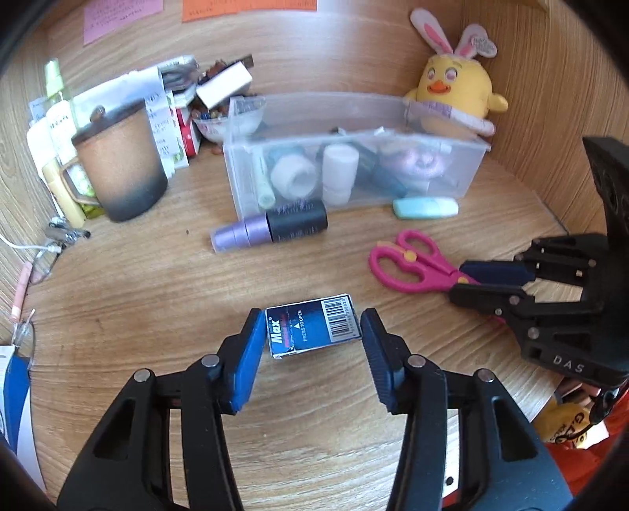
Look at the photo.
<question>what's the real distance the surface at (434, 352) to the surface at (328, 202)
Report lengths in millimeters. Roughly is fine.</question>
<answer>Estimated: 141 millimetres.</answer>
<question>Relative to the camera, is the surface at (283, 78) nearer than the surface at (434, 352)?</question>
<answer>Nope</answer>
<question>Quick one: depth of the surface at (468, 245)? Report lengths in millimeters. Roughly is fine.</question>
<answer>Roughly 191 millimetres.</answer>
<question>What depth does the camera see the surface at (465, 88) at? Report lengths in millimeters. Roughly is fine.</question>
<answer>About 259 millimetres from the camera.</answer>
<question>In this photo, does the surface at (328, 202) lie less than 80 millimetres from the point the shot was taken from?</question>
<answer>Nope</answer>
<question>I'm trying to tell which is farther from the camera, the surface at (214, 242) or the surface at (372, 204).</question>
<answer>Farther: the surface at (372, 204)</answer>
